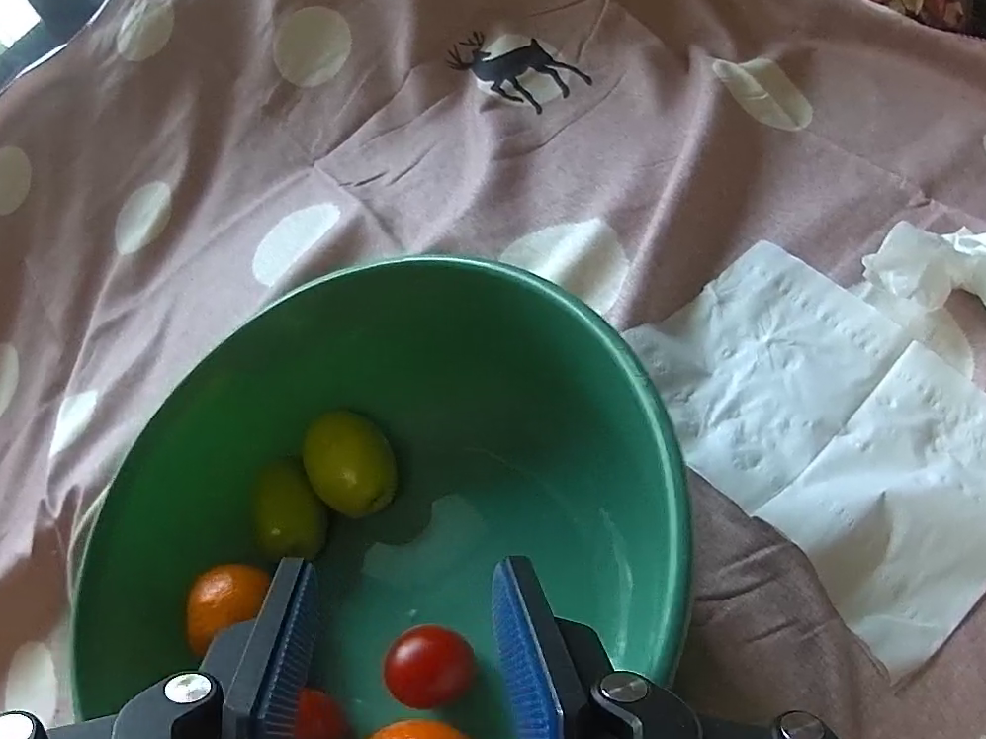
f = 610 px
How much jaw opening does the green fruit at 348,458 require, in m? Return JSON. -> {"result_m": 0.034}
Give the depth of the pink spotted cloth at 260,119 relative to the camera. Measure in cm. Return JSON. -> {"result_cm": 43.7}
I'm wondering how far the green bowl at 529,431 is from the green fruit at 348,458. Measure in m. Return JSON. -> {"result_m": 0.070}
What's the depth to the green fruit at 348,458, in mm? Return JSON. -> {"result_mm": 234}
